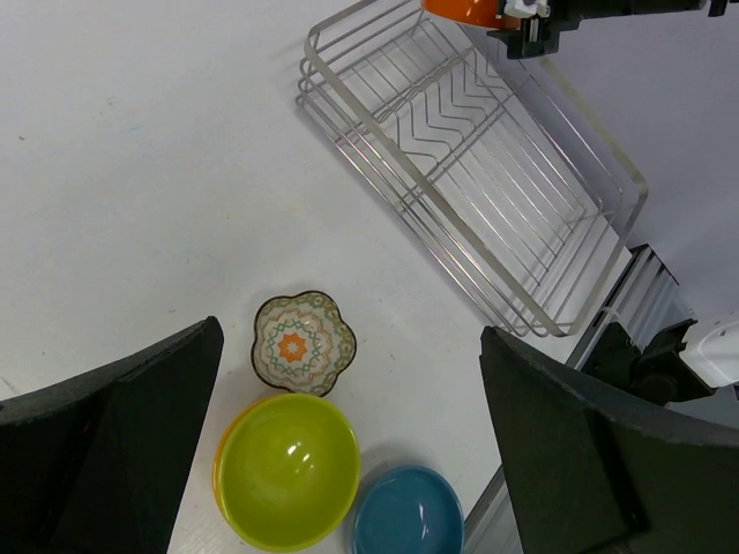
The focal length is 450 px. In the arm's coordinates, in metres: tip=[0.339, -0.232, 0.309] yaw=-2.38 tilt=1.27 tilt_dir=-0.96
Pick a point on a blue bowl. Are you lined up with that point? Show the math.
Blue bowl: at (409, 513)
Spot straight below the gripper: (216, 403)
Error right in the image: about 0.195 m
Error up in the image: about -0.095 m
Image right, in the arm's axes = (cos(yaw), sin(yaw)) = (cos(-2.38), sin(-2.38)) = (-0.724, -0.690)
Image up, in the arm's axes = (-sin(yaw), cos(yaw)) = (0.690, -0.724)
Move = error right * image right + error up * image up = 0.195 * (-0.724, -0.690) + (-0.095) * (0.690, -0.724) = (-0.207, -0.066) m
Goal = tip + move = (0.339, -0.232) + (-0.207, -0.066) = (0.132, -0.298) m
Distance to move = sqrt((-0.207)^2 + (-0.066)^2) = 0.217 m
Lined up (within 0.02 m)? 0.217 >= 0.02, so no
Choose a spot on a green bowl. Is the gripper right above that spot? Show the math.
Green bowl: at (285, 466)
Spot straight below the gripper: (216, 403)
Error right in the image: about 0.058 m
Error up in the image: about -0.051 m
Image right, in the arm's axes = (cos(yaw), sin(yaw)) = (cos(-2.38), sin(-2.38)) = (-0.724, -0.690)
Image up, in the arm's axes = (-sin(yaw), cos(yaw)) = (0.690, -0.724)
Move = error right * image right + error up * image up = 0.058 * (-0.724, -0.690) + (-0.051) * (0.690, -0.724) = (-0.077, -0.003) m
Goal = tip + move = (0.339, -0.232) + (-0.077, -0.003) = (0.262, -0.235) m
Distance to move = sqrt((-0.077)^2 + (-0.003)^2) = 0.077 m
Lined up (within 0.02 m)? 0.077 >= 0.02, so no
